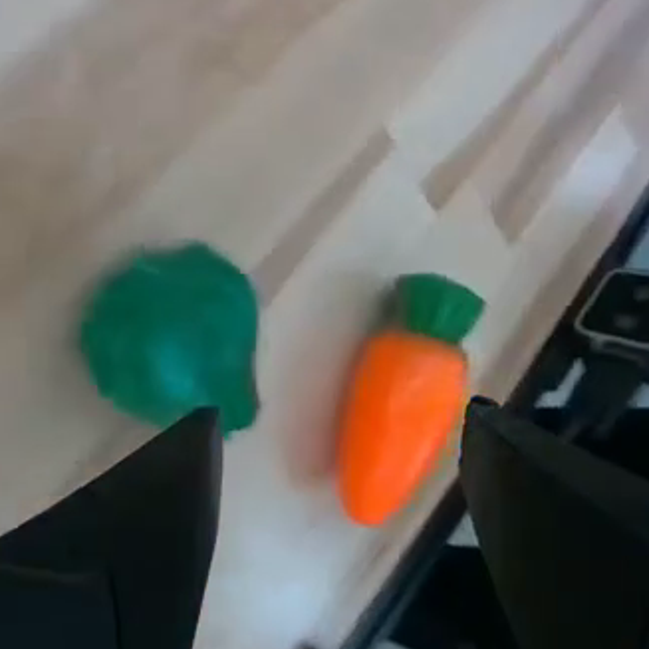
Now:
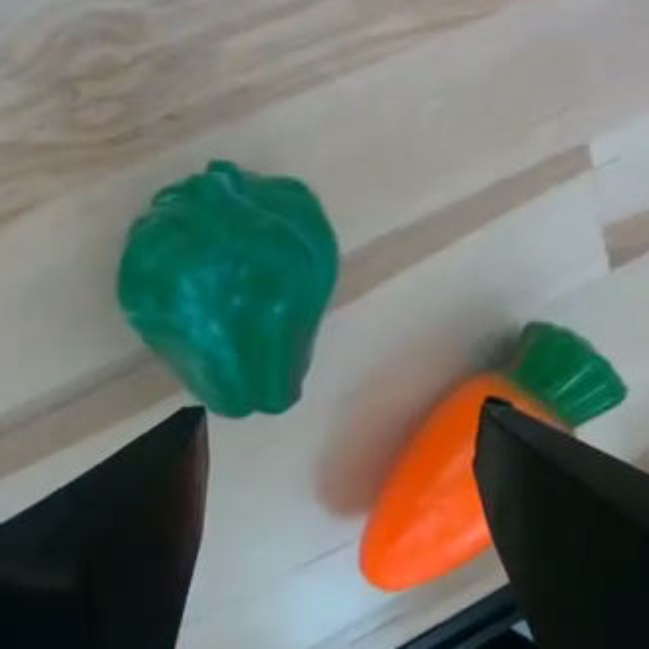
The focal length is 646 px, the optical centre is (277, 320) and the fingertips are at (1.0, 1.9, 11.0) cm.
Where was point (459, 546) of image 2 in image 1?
[415, 467]
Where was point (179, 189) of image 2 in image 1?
[116, 284]
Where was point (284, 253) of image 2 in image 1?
[214, 305]
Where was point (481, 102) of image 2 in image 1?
[299, 125]
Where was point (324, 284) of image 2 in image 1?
[250, 315]
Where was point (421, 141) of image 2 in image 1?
[269, 170]
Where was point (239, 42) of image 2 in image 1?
[106, 145]
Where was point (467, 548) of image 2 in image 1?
[421, 465]
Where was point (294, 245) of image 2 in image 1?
[218, 295]
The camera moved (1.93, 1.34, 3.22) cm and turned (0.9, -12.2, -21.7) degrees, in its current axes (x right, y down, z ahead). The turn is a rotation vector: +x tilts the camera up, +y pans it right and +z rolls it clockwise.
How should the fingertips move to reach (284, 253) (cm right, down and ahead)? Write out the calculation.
In image 1: (214, 305)
Lens distortion: small
With the camera's turn undone = (214, 305) rotated by (-0.9, 12.2, 21.7) degrees = (357, 319)
Disparity in x = 357 − 284 = 73 px
Pixels from centre = 357 − 277 = 80 px
Depth = (focal length × move right − pixels from centre × move ahead) / disparity = (646 × 1.93 − 80 × 3.22) / 73 = (1246.78 − 257.6) / 73 = 989.18 / 73 = 13.6 cm
Right of the camera = (x − centre x) × depth / focal length = (284 − 277) × 13.6 / 646 = 0.1 cm
Down from the camera = (y − centre y) × depth / focal length = (253 − 320) × 13.6 / 646 = -1.4 cm
Offset = (right, down, depth) − fingertips = (0.1, -1.4, 13.6) − (1.0, 1.9, 11.0) = (-0.9, -3.3, 2.6) cm
Between the fingers? no
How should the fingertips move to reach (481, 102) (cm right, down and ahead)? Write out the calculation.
In image 1: (299, 125)
Lens distortion: small
With the camera's turn undone = (299, 125) rotated by (-0.9, 12.2, 21.7) degrees = (509, 177)
Disparity in y = 177 − 102 = 75 px
Pixels from centre = 177 − 320 = -143 px
Depth = (focal length × move down − pixels from centre × move ahead) / disparity = (646 × 1.34 − (-143) × 3.22) / 75 = (865.64 − (-460.46)) / 75 = 1326.1 / 75 = 17.7 cm
Right of the camera = (x − centre x) × depth / focal length = (481 − 277) × 17.7 / 646 = 5.6 cm
Down from the camera = (y − centre y) × depth / focal length = (102 − 320) × 17.7 / 646 = -6.0 cm
Offset = (right, down, depth) − fingertips = (5.6, -6.0, 17.7) − (1.0, 1.9, 11.0) = (4.6, -7.9, 6.7) cm
Between the fingers? no
